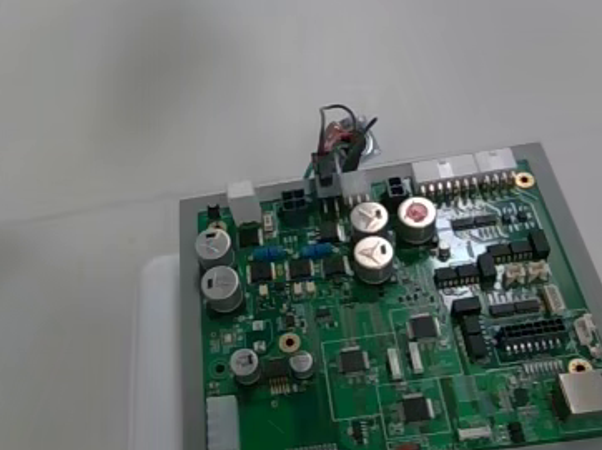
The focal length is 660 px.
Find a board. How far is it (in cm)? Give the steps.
Pixel: (355, 401)
Edges: (201, 351), (583, 296)
Apparent size = √((583 − 201)² + (351 − 296)²) = 386 px
Physical size ≈ 17.2 cm
Distance = focal length × physical size / apparent size = 660 × 17.2 / 386 = 29.4 cm
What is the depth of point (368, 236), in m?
0.31
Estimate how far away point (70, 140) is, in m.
0.60
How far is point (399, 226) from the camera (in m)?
0.31
